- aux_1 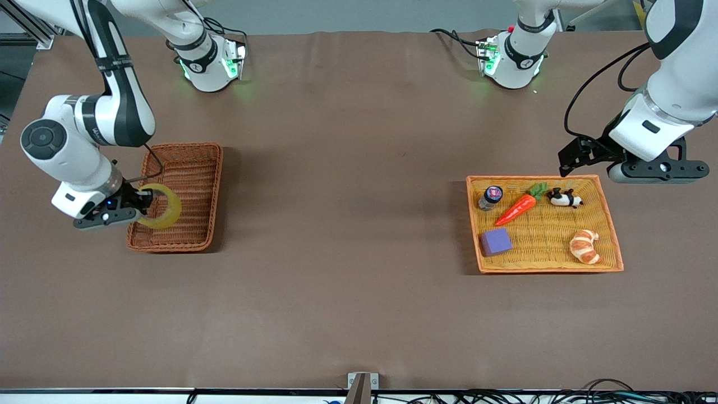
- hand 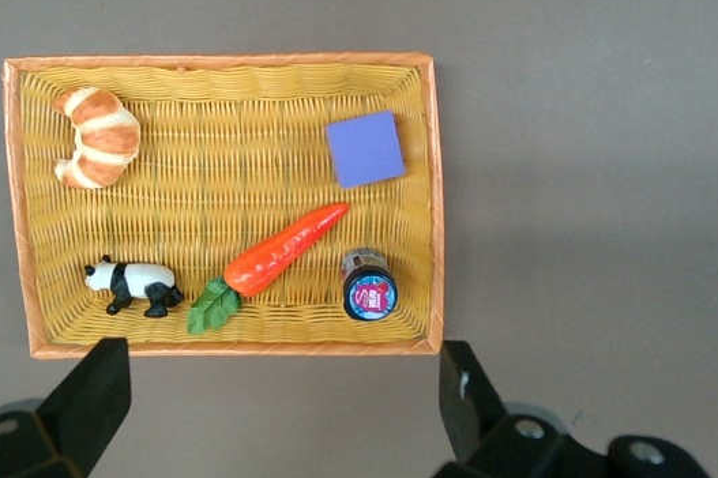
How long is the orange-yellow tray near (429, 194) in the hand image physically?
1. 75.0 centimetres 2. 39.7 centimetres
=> 2
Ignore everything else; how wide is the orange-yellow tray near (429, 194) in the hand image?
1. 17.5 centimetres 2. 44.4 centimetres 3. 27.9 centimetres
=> 3
